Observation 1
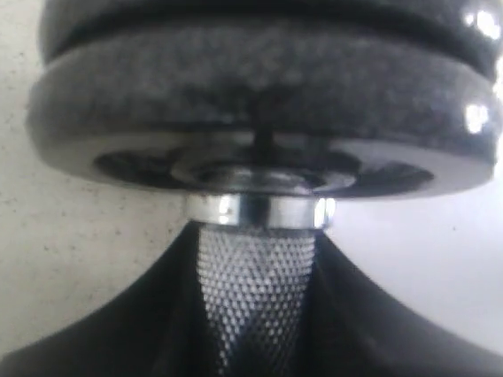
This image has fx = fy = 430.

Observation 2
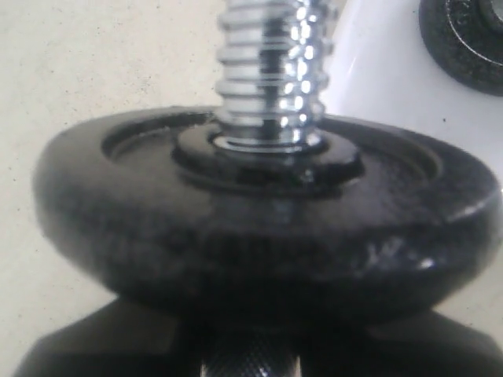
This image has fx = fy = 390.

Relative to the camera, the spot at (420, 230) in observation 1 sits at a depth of 6.4 inches.
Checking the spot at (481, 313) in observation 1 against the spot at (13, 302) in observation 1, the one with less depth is the spot at (13, 302) in observation 1.
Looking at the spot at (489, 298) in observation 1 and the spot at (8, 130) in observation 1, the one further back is the spot at (489, 298) in observation 1.
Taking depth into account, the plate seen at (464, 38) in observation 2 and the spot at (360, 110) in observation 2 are 2.4 inches apart.
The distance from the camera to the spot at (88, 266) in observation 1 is 4.5 inches.
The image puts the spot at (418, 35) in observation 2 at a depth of 8.8 inches.
